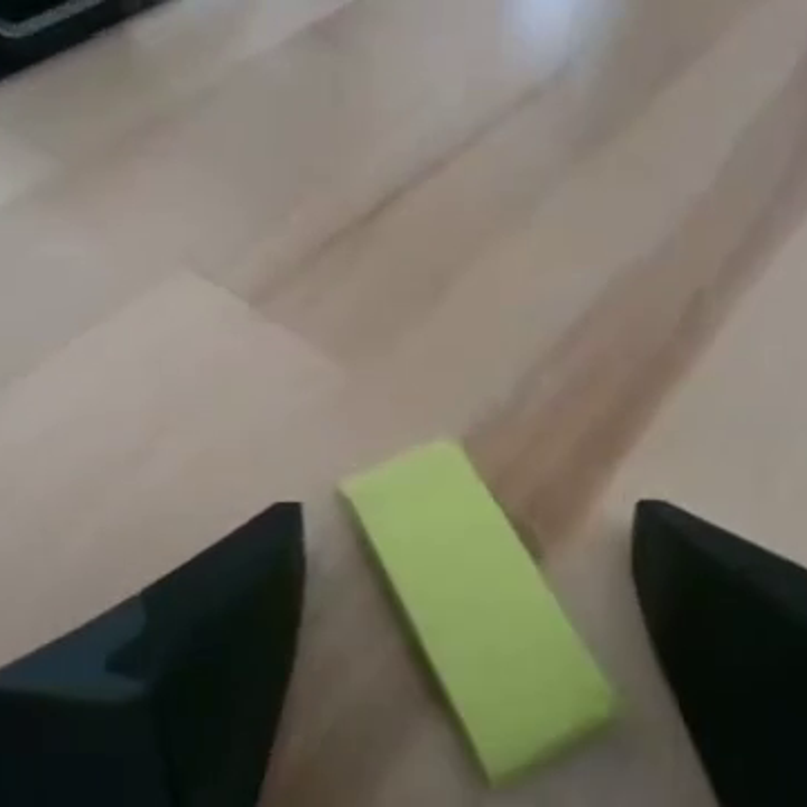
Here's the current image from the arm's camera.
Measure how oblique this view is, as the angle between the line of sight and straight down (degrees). ~34°
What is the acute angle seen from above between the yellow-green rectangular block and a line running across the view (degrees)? ~64°
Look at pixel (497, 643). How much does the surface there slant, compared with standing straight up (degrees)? ~89°
